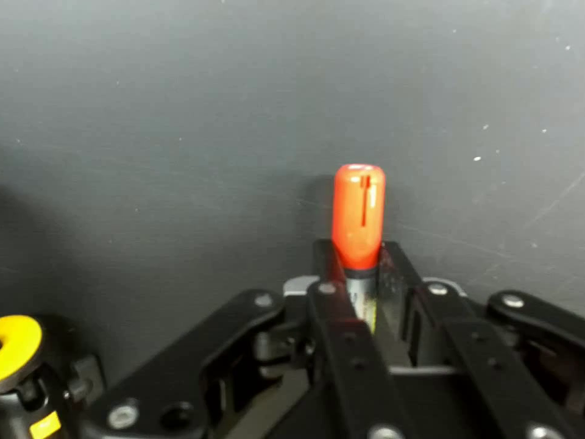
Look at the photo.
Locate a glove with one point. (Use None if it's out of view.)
None
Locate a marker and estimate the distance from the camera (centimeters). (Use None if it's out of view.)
<358, 220>, 16 centimetres
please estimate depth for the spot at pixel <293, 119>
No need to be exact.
18 centimetres.
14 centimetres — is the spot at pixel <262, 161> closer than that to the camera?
No.
